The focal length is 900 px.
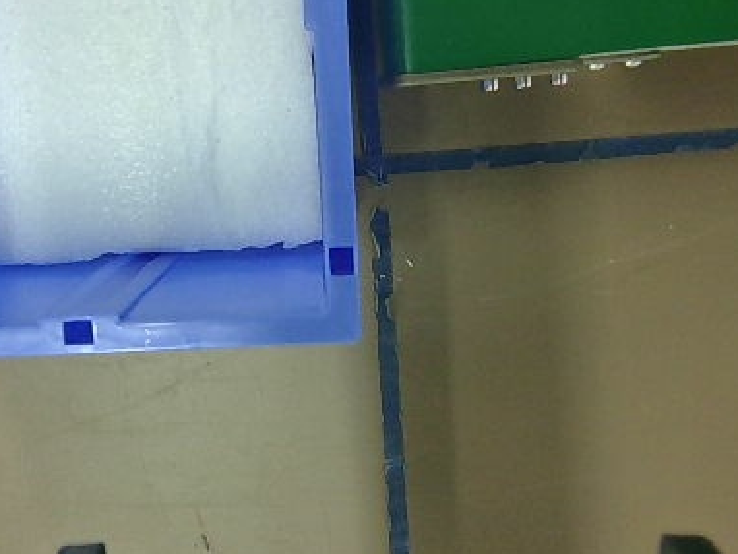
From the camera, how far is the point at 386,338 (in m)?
0.466

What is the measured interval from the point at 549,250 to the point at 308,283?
0.495ft

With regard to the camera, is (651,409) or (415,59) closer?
(415,59)

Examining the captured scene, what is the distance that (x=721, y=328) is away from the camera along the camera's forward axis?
0.474 metres

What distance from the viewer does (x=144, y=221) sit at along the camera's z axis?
0.412m

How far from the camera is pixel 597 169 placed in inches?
17.91

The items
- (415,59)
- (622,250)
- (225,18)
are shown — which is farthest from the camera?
(622,250)

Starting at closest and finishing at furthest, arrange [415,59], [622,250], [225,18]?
[415,59], [225,18], [622,250]

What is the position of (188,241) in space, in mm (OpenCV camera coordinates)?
(-84, -17, 414)

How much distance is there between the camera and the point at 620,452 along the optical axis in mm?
484

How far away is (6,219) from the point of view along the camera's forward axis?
407 millimetres

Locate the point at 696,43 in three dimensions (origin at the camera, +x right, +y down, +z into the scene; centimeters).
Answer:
(13.2, -9.5, 37.1)

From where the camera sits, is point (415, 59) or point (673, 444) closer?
point (415, 59)

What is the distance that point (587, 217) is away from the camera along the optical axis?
45.9 centimetres

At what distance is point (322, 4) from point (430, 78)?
7.9cm

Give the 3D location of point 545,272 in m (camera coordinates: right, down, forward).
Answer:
(0.089, -0.003, 0.464)

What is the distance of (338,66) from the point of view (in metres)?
0.310

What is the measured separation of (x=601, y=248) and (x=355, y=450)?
16.4 cm

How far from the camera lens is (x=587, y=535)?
492mm

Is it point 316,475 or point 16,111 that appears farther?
point 316,475

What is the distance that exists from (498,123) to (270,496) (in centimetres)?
22.8

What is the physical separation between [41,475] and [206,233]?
17.0 centimetres

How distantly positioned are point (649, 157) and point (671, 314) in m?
0.081
